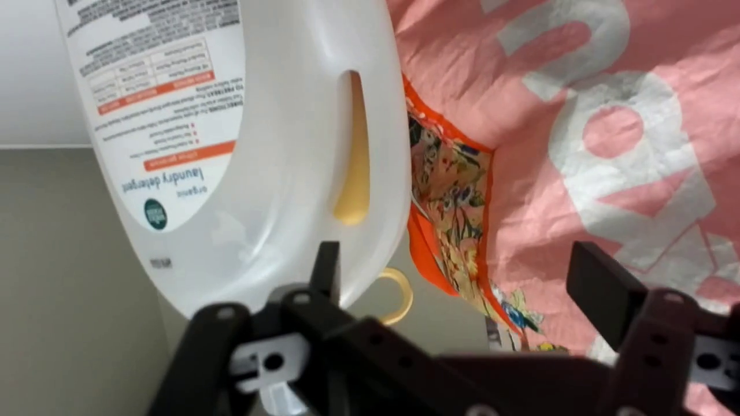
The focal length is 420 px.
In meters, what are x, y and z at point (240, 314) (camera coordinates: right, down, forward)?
(-0.033, 0.026, 0.107)

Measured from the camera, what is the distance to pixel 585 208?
0.193 metres

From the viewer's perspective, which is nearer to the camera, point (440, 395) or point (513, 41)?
point (440, 395)

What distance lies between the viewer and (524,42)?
19.3 cm

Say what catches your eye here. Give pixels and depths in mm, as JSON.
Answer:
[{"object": "bottle", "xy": [289, 162], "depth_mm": 199}]

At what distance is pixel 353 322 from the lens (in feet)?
0.322

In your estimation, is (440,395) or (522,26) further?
(522,26)

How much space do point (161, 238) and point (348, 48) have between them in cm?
13.4

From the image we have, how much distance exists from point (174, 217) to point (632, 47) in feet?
0.714

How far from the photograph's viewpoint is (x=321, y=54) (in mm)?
201

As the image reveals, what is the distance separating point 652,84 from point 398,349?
154 mm

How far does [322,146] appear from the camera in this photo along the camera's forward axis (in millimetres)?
206

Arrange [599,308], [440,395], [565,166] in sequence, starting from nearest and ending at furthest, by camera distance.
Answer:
[440,395]
[599,308]
[565,166]

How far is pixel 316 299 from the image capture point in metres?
0.115

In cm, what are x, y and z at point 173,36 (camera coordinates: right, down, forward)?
(-8.7, -7.7, 18.7)

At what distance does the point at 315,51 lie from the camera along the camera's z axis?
0.200 meters

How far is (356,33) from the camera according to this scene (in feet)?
0.660

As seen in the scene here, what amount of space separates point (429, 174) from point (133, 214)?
20.9 centimetres
